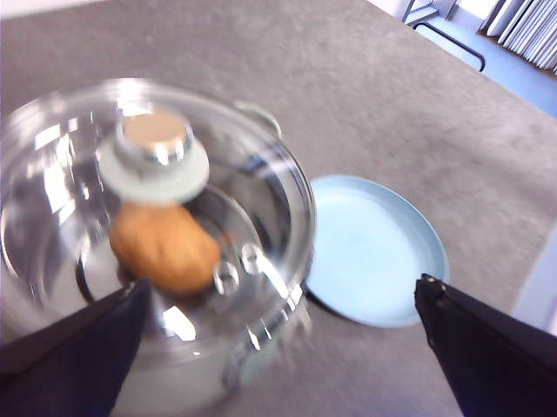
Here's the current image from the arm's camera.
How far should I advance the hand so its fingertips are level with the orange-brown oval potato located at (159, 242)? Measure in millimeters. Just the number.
161
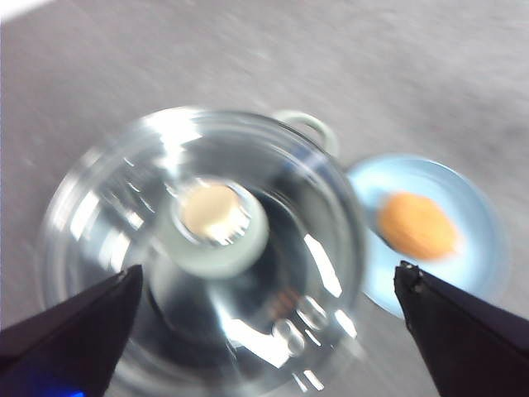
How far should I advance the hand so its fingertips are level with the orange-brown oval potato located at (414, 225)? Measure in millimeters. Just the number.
264
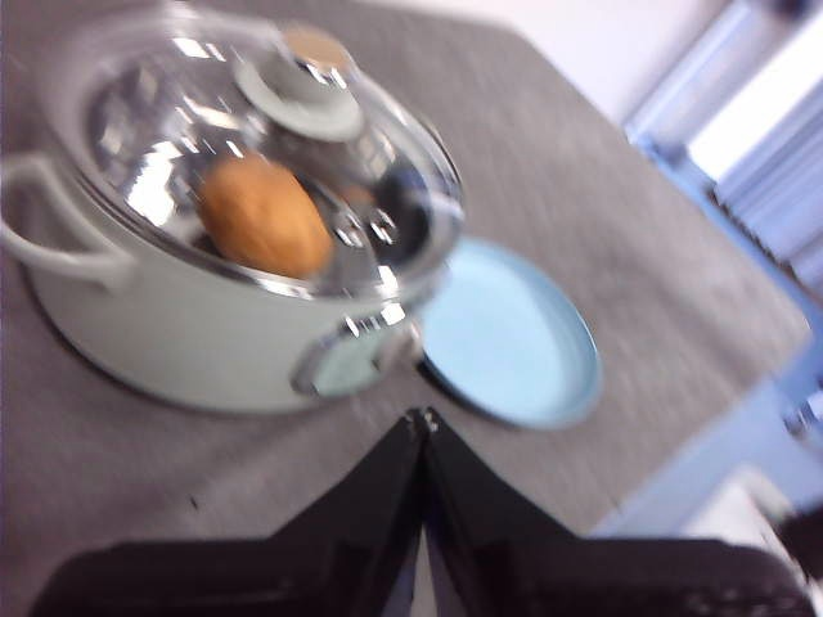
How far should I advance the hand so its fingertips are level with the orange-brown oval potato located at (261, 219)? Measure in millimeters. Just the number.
225
